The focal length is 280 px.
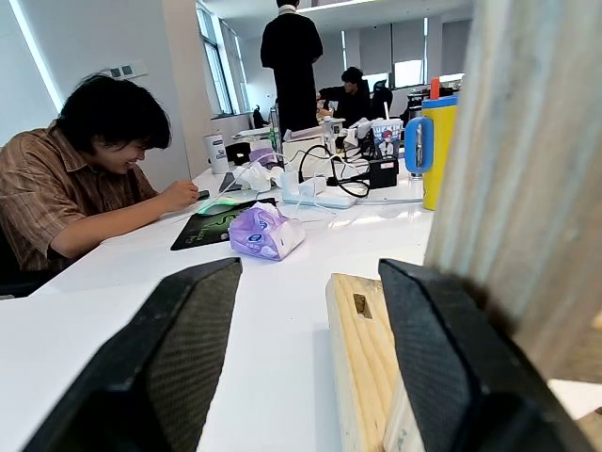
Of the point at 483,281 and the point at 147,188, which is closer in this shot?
the point at 483,281

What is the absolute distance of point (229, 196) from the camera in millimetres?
963

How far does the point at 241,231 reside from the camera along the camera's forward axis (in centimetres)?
53.3

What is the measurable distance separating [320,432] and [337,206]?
1.782 ft

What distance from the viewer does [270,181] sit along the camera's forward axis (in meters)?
0.927

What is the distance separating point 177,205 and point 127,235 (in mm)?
166

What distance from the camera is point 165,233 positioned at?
28.12 inches

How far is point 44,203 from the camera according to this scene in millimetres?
675

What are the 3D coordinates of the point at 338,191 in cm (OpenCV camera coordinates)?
(8.1, -14.1, 73.5)

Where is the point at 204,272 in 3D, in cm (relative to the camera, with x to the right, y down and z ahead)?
(-2.8, 0.7, 7.8)

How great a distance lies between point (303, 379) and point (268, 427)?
2.06 inches

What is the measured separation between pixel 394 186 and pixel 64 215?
841 mm

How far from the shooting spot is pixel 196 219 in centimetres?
77.4

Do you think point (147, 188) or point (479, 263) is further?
point (147, 188)

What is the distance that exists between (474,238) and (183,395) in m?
0.076

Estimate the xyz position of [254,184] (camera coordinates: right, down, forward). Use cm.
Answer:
(-17.2, -20.3, 92.9)

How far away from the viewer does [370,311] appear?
0.234 meters

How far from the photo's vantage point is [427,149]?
1.783 ft

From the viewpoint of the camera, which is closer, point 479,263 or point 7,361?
point 479,263

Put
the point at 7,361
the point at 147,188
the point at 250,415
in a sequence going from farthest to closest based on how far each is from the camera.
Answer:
the point at 147,188, the point at 7,361, the point at 250,415

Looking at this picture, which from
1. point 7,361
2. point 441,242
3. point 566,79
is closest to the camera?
point 566,79

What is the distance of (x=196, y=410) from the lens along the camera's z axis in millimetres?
69

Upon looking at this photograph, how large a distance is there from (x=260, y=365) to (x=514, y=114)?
293 mm
